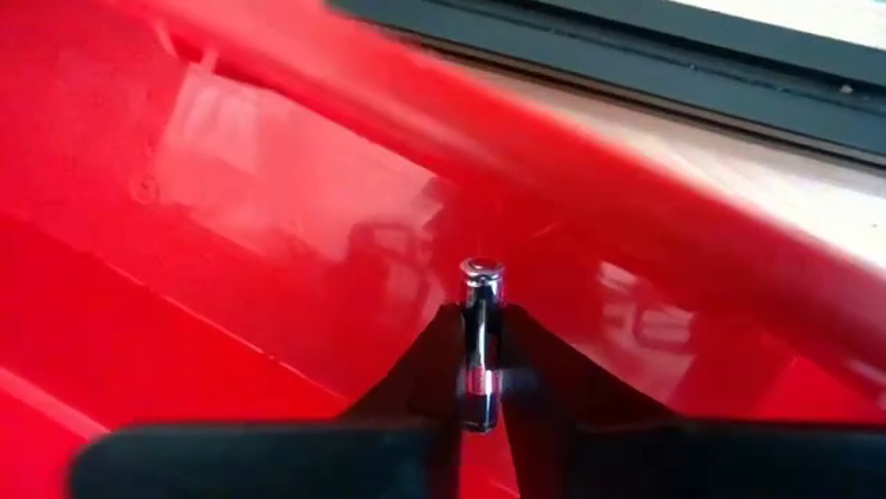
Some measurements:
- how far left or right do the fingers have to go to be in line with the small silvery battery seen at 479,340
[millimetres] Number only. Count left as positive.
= 2
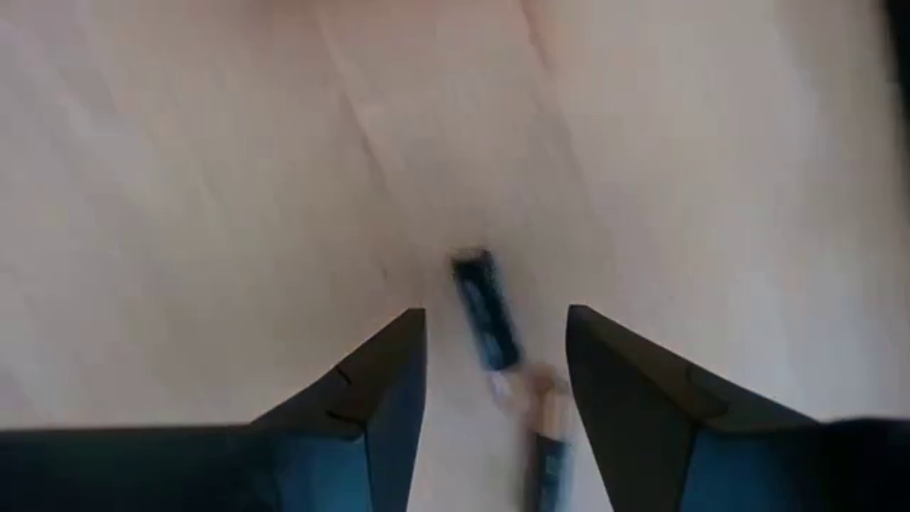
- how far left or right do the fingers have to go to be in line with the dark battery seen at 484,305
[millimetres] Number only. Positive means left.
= 3
